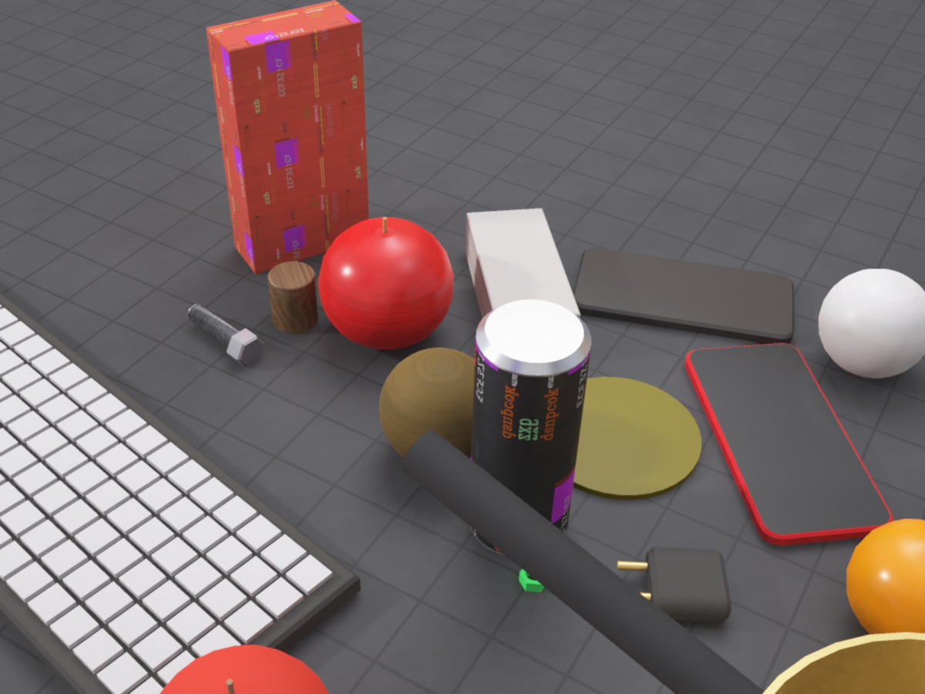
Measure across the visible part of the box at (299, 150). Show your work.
True span: about 16.7 cm
Edge pixels: (281, 11), (314, 255)
Span in pixels = sqrt((314 - 281)^2 + (255 - 11)^2) = 246 px
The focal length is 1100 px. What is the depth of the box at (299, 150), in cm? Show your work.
Distance from the camera = focal length * true span / span in pixels = 1100 * 16.7 / 246 = 74.7 cm
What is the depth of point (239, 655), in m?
0.444
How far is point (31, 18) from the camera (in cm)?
105.2
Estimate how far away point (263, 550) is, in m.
0.551
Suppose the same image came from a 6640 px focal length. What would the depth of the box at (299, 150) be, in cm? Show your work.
Distance from the camera = focal length * true span / span in pixels = 6640 * 16.7 / 246 = 450.8 cm
